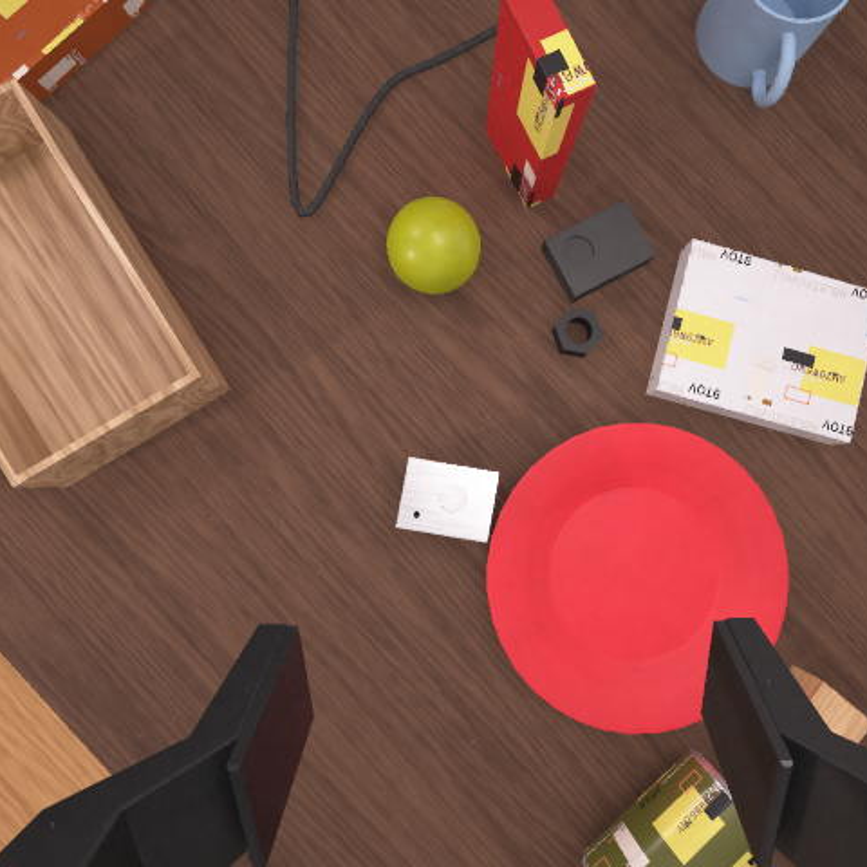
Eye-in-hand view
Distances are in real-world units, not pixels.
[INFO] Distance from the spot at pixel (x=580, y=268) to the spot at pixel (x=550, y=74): 15.0 cm
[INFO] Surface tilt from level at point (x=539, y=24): 0 degrees
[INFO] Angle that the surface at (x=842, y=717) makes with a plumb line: 90 degrees
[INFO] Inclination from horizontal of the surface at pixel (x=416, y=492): 0 degrees
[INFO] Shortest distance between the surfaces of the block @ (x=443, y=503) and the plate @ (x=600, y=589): 0.5 cm
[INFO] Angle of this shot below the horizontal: 86 degrees
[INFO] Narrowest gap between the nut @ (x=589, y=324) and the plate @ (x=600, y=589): 5.5 cm
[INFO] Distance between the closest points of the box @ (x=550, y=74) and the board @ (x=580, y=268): 3.2 cm
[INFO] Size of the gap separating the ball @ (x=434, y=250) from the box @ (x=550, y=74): 4.9 cm
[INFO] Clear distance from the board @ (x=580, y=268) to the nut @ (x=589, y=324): 0.8 cm
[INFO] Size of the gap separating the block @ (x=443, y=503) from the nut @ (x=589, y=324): 10.5 cm
